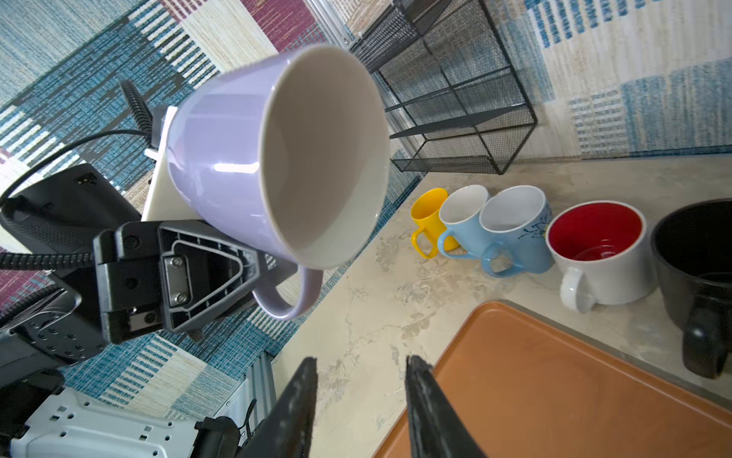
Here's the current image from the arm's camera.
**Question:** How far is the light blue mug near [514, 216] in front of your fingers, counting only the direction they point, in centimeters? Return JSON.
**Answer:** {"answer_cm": 28.9}

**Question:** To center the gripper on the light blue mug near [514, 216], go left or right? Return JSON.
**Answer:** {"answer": "right"}

